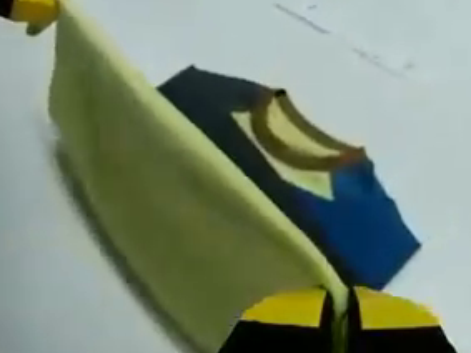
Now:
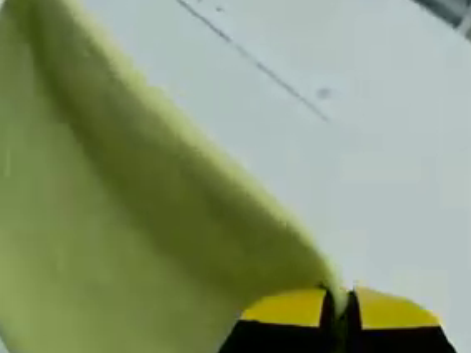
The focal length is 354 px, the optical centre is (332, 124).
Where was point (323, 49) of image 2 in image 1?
[402, 30]
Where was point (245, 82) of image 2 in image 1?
[345, 64]
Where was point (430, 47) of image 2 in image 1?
out of view
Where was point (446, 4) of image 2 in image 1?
out of view
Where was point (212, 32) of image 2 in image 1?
[309, 28]
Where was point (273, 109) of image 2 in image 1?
[371, 82]
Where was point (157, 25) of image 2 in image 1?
[263, 28]
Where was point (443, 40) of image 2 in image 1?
out of view
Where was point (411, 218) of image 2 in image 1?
out of view
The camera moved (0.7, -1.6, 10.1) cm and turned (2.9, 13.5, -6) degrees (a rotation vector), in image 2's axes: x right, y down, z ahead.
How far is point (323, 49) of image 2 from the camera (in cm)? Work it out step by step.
Match in image 1: (402, 30)
Lens distortion: small
Corrected for the turn = (402, 30) rotated by (-2.9, -13.5, 6) degrees = (326, 54)
Shift in y = 54 - 49 = 5 px, too small to triangulate
Depth by eye: about 49.0 cm
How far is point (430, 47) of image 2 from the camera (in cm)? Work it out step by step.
Match in image 1: out of view, so can't triangulate
Depth by eye: about 67.3 cm
